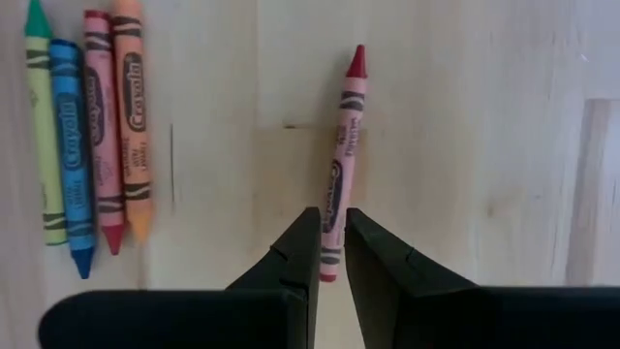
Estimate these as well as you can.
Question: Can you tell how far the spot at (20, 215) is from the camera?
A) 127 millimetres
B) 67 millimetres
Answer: A) 127 millimetres

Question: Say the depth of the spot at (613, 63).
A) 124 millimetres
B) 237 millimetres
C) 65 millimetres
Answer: A) 124 millimetres

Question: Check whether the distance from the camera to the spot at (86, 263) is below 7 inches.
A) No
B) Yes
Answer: B) Yes

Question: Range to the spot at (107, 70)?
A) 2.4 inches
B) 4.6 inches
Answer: B) 4.6 inches

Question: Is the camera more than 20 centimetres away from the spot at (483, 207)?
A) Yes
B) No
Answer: B) No

